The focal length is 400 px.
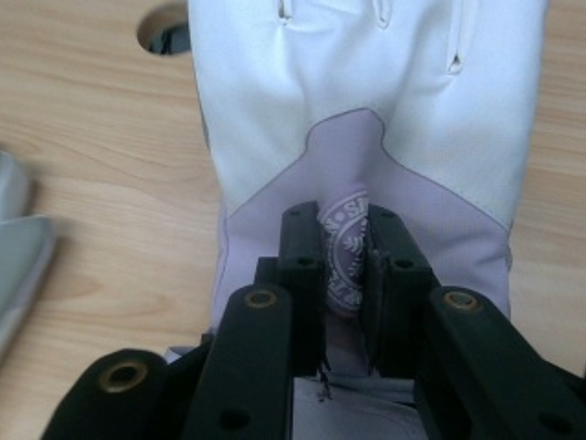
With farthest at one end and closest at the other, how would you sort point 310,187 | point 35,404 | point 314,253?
point 35,404 → point 310,187 → point 314,253

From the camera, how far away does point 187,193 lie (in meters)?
0.202

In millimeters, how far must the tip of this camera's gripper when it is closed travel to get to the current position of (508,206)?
55

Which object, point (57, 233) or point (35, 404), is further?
point (57, 233)

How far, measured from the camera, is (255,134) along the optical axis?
0.103 m

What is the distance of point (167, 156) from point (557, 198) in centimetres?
19.6

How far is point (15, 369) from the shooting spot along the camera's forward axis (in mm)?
172

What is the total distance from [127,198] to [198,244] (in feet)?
0.155

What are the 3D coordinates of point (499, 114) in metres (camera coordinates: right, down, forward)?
(0.056, -0.029, 0.108)

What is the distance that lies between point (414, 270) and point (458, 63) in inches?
2.42

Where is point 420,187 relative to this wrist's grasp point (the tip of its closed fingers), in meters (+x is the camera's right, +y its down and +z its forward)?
(0.026, -0.016, 0.001)

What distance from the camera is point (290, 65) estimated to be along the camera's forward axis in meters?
0.094

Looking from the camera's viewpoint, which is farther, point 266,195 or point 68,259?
point 68,259

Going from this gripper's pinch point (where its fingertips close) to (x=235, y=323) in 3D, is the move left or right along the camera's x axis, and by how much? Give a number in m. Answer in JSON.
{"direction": "left", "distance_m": 0.019}

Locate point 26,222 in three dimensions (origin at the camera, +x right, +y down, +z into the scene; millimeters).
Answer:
(-119, 1, 179)

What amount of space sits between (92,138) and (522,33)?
0.208 m

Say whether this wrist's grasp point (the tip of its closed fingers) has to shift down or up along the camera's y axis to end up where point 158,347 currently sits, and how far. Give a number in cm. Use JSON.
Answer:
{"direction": "down", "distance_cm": 4.9}

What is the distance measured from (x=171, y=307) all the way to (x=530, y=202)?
0.175 m

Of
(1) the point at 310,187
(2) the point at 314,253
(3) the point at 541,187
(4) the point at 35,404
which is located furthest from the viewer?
(3) the point at 541,187

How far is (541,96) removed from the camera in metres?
0.212

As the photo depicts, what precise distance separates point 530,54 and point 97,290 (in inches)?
7.45

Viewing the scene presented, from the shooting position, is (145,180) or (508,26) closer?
(508,26)

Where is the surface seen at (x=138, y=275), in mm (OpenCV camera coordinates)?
(-72, 26, 186)

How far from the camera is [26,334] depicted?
178 mm

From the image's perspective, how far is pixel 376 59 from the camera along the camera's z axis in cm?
9.0

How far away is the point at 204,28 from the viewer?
0.100m

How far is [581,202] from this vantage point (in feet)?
0.610
